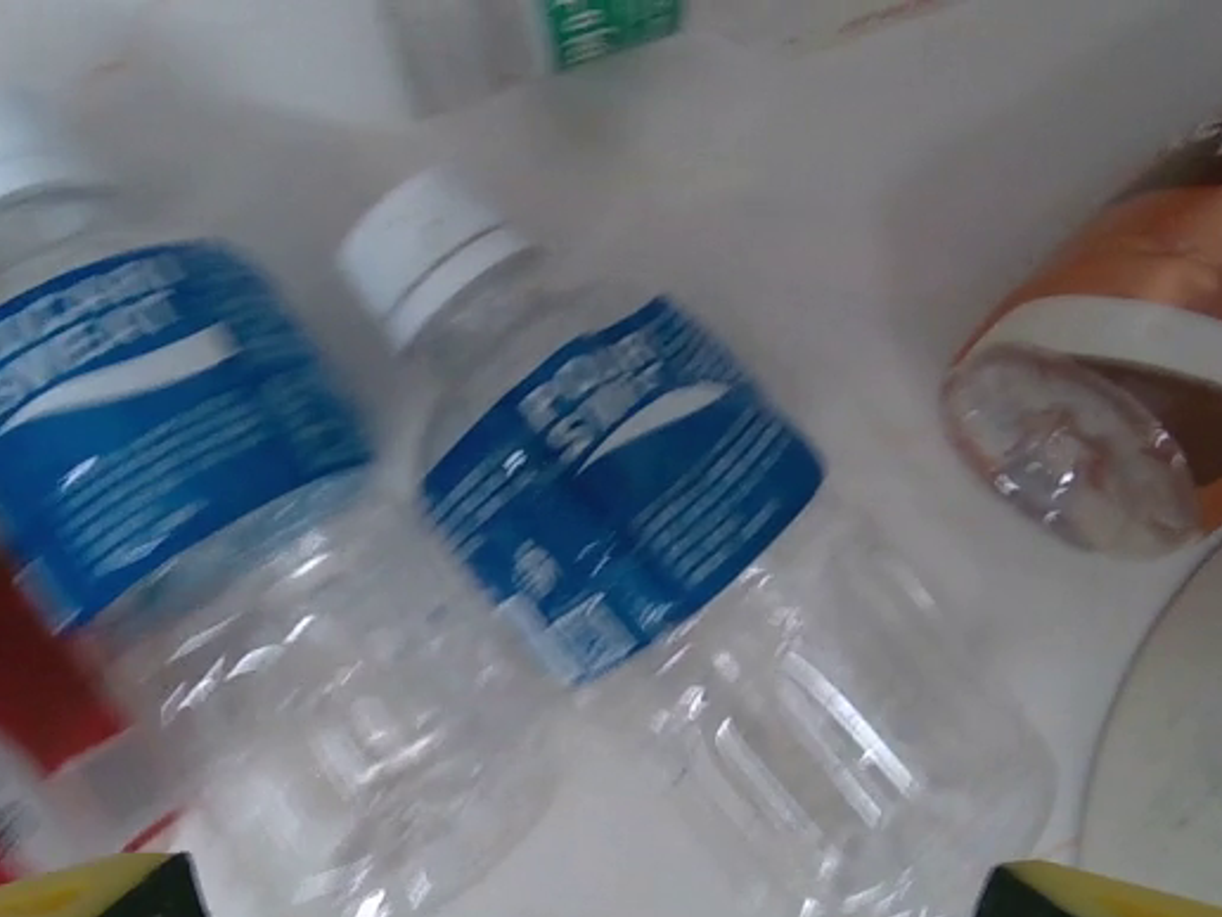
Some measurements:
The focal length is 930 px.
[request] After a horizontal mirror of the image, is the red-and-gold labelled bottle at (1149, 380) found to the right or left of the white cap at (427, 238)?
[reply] Left
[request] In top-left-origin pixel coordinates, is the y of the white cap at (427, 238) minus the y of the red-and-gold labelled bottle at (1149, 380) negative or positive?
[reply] Negative
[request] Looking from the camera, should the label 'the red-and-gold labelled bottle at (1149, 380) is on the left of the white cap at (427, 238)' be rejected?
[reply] Yes
